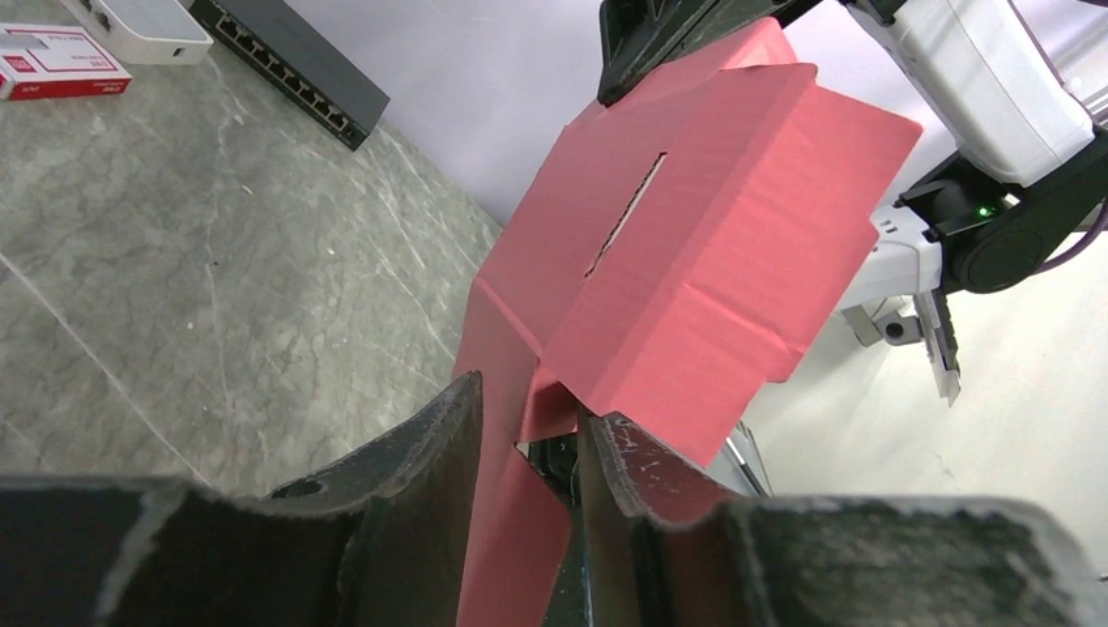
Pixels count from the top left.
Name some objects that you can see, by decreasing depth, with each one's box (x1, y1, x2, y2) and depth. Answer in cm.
1. black network switch: [189, 0, 389, 150]; 47.0 cm
2. red and white box: [0, 24, 132, 101]; 29.3 cm

